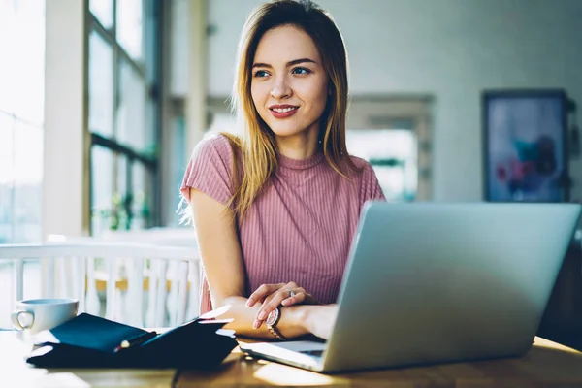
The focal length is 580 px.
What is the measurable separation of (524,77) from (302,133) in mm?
5009

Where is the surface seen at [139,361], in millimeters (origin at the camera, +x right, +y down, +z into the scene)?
(-201, 221, 769)

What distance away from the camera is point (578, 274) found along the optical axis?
399cm

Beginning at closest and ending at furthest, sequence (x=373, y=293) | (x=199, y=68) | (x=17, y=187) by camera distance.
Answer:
(x=373, y=293)
(x=17, y=187)
(x=199, y=68)

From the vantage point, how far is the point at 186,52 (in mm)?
5805

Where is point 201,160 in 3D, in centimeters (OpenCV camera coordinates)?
(-19, -7, 125)

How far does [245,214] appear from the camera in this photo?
1.26 m

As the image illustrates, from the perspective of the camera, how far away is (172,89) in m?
5.76

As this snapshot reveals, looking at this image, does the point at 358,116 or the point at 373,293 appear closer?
the point at 373,293

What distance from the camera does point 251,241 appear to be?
1.26 meters

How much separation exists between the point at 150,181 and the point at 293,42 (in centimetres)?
430

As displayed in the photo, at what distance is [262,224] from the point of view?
1.29 m

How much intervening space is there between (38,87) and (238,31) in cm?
333

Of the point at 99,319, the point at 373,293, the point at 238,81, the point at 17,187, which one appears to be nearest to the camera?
the point at 373,293

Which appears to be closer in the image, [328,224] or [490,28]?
[328,224]

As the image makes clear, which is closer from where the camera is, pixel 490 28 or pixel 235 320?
pixel 235 320

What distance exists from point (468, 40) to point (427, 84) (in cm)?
60

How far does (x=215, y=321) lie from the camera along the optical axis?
32.8 inches

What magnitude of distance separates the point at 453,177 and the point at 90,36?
374 cm

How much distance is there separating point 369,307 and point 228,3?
554 cm

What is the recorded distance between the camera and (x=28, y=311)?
3.12 ft

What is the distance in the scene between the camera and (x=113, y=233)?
3217mm

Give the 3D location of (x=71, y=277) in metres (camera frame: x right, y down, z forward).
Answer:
(-0.69, 0.26, 1.83)
